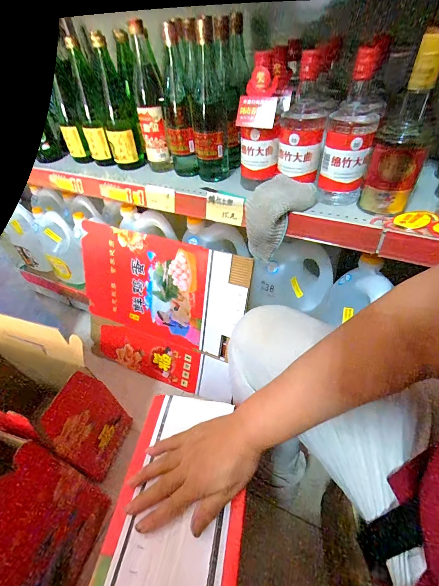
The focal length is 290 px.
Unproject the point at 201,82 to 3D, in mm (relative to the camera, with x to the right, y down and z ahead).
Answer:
(-36, -408, 565)

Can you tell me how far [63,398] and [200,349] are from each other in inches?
13.51

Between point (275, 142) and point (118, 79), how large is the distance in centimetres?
36.9

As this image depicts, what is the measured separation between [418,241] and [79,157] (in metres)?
0.81

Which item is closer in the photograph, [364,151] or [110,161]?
[364,151]

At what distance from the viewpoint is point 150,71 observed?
1.919 feet

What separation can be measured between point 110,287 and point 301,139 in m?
0.62

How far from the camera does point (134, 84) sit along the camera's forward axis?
60.6cm

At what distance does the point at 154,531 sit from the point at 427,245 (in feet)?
1.72

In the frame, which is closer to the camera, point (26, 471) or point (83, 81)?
point (26, 471)

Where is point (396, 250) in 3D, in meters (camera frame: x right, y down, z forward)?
(0.277, -0.066, 0.458)

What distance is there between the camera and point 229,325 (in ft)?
2.42

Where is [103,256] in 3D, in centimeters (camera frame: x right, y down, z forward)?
(-32.7, -10.2, 82.0)

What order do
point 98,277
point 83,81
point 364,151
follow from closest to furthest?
point 364,151
point 83,81
point 98,277

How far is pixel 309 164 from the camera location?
0.53 metres

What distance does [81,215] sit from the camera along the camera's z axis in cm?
84.8

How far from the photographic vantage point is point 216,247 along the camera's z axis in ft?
2.32

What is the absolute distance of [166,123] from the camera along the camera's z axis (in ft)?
2.05

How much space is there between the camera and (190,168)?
0.67m

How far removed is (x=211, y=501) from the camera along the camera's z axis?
1.056 feet

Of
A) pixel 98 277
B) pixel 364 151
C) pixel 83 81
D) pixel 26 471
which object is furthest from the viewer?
pixel 98 277

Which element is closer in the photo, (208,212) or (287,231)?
(287,231)

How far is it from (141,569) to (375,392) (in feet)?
0.99
